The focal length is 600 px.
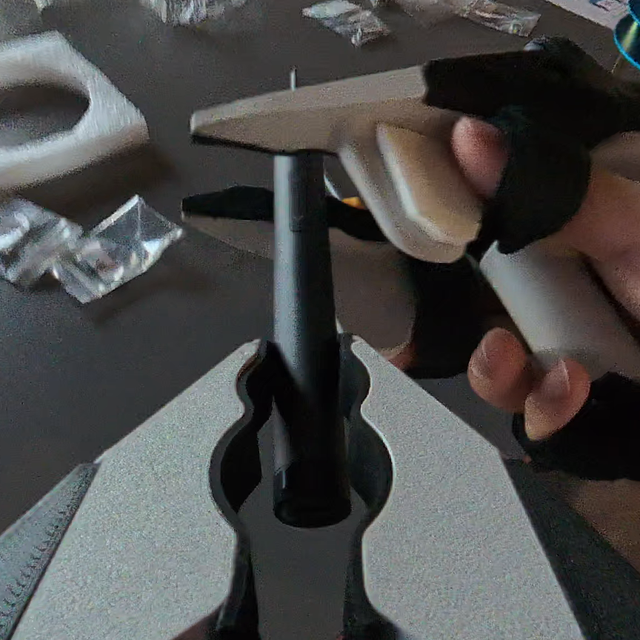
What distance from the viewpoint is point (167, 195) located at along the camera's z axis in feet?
1.091

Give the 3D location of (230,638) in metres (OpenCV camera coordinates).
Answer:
(-0.011, 0.038, 0.067)

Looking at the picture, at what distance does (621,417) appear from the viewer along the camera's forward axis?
153mm

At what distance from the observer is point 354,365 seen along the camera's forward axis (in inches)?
4.76

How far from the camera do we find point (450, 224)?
0.156m

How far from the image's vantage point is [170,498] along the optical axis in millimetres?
85

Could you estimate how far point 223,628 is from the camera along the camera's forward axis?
0.216 feet

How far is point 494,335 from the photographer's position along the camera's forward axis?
0.163 metres

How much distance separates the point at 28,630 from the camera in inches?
2.55

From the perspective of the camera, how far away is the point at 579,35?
503mm
